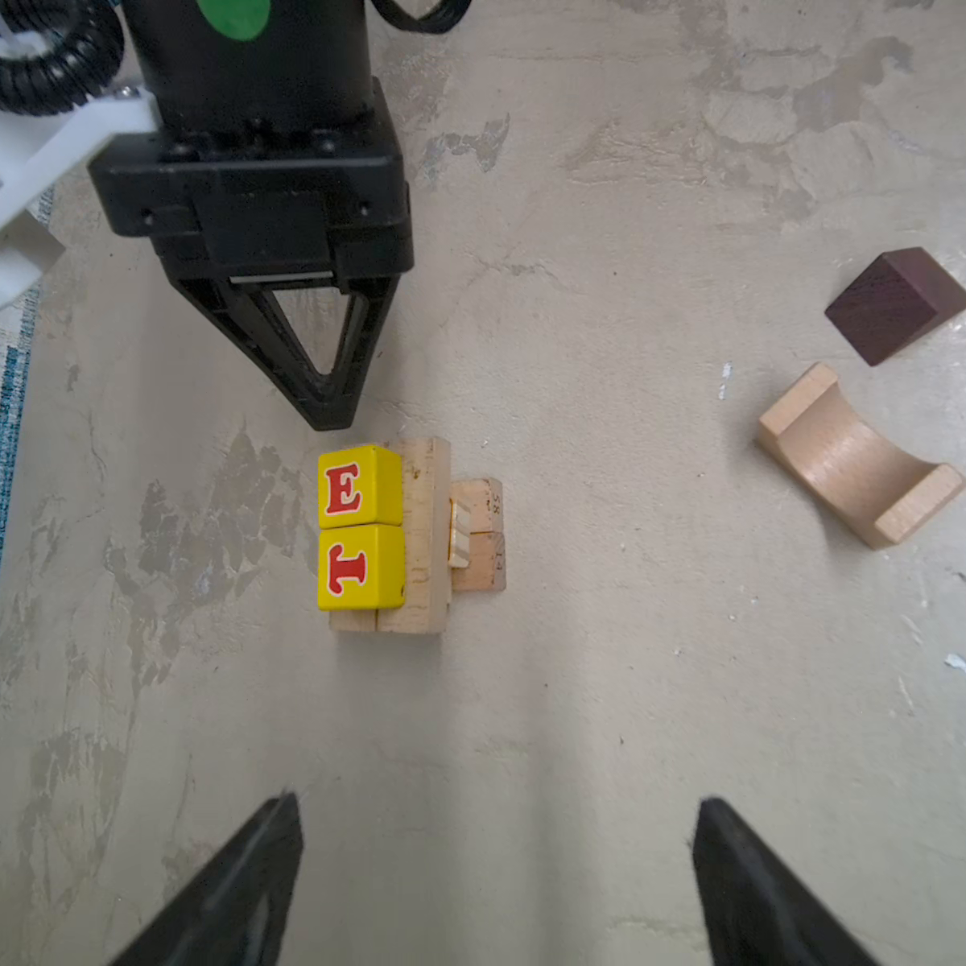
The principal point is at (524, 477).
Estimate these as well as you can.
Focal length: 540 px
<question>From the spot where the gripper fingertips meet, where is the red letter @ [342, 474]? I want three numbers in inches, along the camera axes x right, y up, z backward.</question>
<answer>(-2.4, 1.9, -4.8)</answer>
